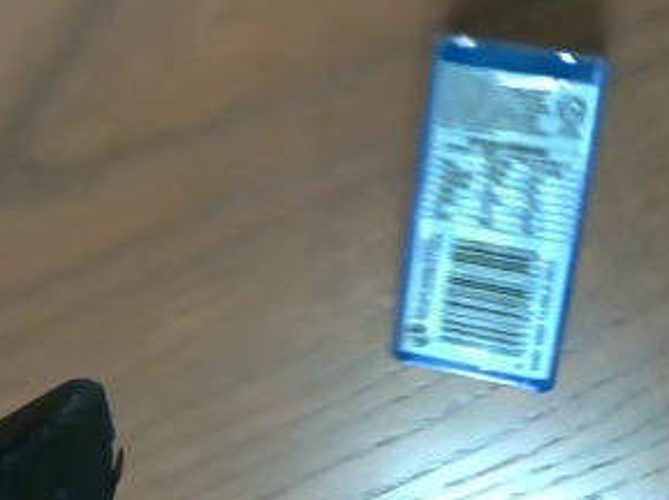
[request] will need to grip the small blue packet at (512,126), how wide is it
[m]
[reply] 0.037 m
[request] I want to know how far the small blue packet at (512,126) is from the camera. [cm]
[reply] 16.4 cm
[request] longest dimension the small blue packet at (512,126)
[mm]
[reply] 76 mm
